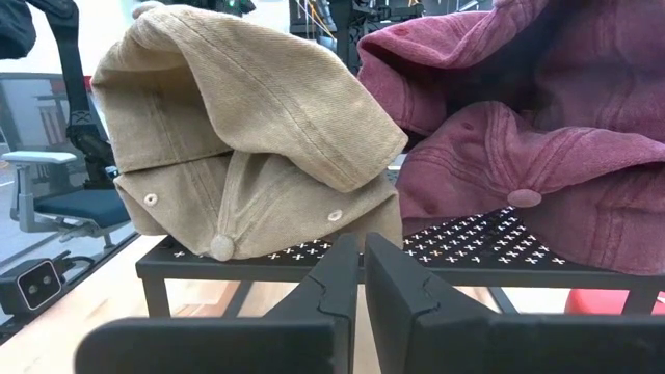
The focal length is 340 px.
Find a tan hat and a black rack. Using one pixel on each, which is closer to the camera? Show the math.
Tan hat: pixel (240, 115), depth ≈ 18.2 cm
Black rack: pixel (468, 249), depth ≈ 24.3 cm
Depths: 18.2 < 24.3
Answer: tan hat
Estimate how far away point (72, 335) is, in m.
0.35
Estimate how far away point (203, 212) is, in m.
0.24
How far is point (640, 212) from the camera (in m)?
0.20
